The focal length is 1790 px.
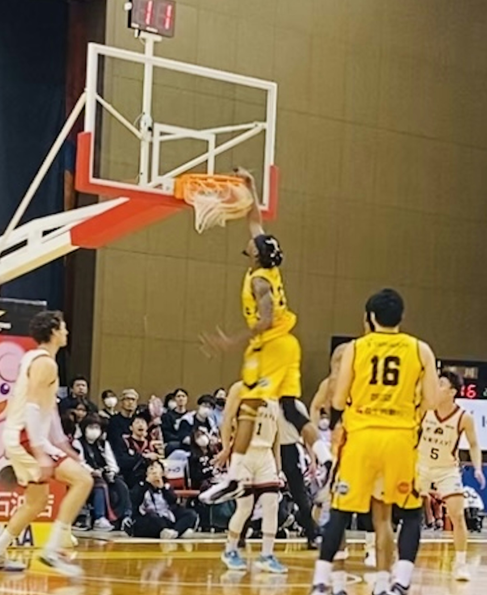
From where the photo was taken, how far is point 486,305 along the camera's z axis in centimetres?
2970

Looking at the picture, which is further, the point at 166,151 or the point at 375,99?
the point at 375,99

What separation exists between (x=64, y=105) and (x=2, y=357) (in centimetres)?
1139

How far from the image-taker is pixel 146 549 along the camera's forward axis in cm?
1567

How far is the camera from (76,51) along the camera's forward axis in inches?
989

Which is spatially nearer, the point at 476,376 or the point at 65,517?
the point at 65,517

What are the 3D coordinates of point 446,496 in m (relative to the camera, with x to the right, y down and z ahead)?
(1.62, 1.59, 14.33)

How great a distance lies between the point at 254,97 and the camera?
2619 cm

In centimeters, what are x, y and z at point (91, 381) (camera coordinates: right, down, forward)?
(-207, 114, 2456)

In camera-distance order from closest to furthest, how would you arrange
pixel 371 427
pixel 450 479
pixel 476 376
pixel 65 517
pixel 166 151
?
pixel 371 427 < pixel 65 517 < pixel 450 479 < pixel 166 151 < pixel 476 376

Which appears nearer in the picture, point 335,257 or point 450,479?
point 450,479

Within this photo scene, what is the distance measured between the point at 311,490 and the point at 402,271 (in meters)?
9.62

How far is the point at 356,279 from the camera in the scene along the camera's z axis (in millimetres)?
27859

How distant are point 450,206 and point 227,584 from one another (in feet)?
57.2

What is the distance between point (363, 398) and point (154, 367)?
49.6 ft

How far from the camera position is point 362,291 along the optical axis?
27922mm

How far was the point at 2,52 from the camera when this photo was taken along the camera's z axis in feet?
80.7

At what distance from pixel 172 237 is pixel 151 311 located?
3.72 feet

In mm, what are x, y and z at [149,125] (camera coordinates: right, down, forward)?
(-968, -1765, 18415)

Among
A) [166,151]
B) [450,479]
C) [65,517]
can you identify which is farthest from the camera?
[166,151]

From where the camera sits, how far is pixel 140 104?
79.0 feet

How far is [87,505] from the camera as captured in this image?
61.5 ft

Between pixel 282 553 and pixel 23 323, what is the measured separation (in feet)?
11.0
